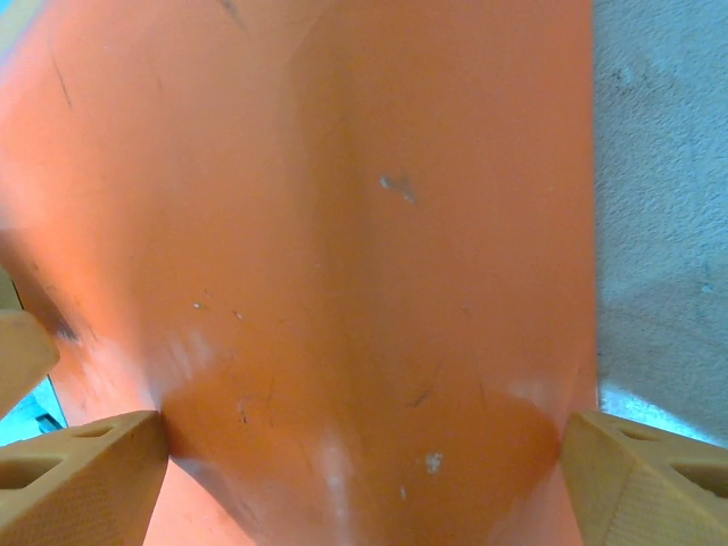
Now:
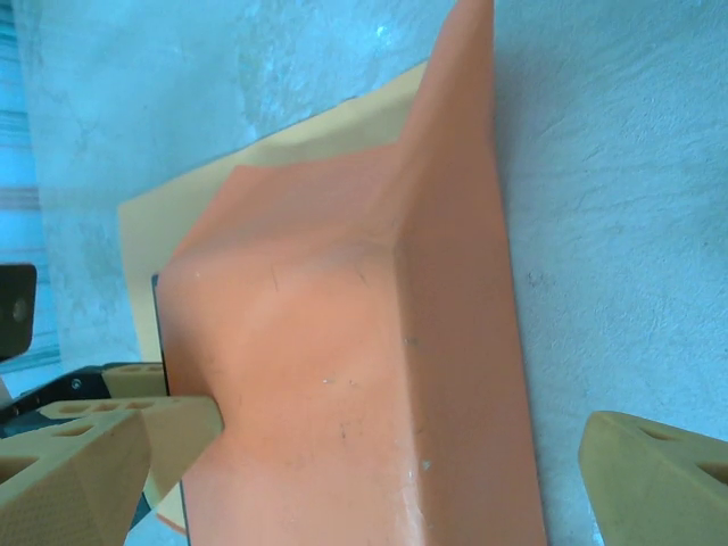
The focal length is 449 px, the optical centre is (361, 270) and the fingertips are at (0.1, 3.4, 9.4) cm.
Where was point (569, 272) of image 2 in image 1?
[707, 59]
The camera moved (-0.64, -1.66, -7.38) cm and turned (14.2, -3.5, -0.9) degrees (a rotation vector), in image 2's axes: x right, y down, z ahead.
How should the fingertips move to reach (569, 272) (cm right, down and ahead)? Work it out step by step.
In image 1: (707, 59)
Lens distortion: small
Corrected for the turn = (707, 59) rotated by (-14.2, 3.5, 0.9) degrees = (725, 182)
Parallax in x = 725 - 569 = 156 px
Pixels from centre = 725 - 361 = 364 px
Depth = (focal length * move right - pixels from centre * move ahead) / parallax = (449 * (-0.64) - 364 * (-7.38)) / 156 = (-287.36 - (-2686.32)) / 156 = 2398.96 / 156 = 15.4 cm
Right of the camera = (x - centre x) * depth / focal length = (569 - 361) * 15.4 / 449 = 7.1 cm
Down from the camera = (y - centre y) * depth / focal length = (272 - 270) * 15.4 / 449 = 0.1 cm
Offset = (right, down, depth) - fingertips = (7.1, 0.1, 15.4) - (0.1, 3.4, 9.4) = (7.0, -3.3, 6.0) cm
Between the fingers? no
